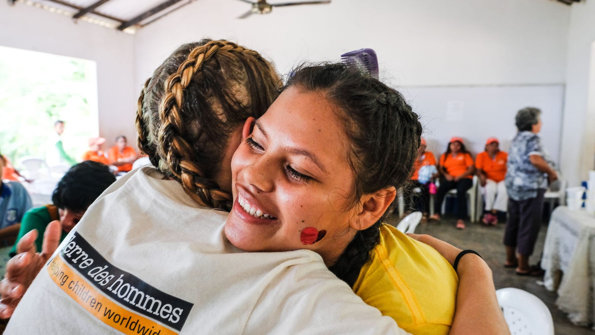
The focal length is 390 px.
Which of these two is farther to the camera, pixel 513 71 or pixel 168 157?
pixel 513 71

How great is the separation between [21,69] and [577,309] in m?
10.4

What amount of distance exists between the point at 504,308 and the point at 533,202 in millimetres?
2511

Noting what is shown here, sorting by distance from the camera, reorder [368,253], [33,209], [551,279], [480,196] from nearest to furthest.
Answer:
1. [368,253]
2. [33,209]
3. [551,279]
4. [480,196]

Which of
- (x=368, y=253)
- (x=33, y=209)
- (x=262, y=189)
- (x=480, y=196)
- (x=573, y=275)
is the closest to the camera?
(x=262, y=189)

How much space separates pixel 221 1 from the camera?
8.39m

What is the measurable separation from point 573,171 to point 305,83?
21.4ft

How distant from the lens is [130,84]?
8.96m

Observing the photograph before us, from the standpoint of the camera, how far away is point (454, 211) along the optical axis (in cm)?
673

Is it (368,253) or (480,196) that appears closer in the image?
(368,253)

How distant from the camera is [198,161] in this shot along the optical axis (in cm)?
87

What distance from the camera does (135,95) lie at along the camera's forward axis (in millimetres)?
9129

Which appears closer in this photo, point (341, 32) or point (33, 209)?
point (33, 209)

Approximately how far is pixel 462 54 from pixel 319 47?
2617mm

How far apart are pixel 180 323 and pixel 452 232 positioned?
18.7 feet

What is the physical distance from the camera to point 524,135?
3.91 metres

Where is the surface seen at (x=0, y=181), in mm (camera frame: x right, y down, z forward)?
(-2005, 94, 2586)

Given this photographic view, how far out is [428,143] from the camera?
3.91 ft

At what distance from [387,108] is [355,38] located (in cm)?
715

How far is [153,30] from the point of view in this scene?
8.87 meters

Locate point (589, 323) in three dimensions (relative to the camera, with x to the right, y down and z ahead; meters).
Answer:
(2.21, 1.18, 3.01)

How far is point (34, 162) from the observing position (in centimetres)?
643

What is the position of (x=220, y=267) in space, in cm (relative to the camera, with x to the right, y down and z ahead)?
(-12, 16, 62)
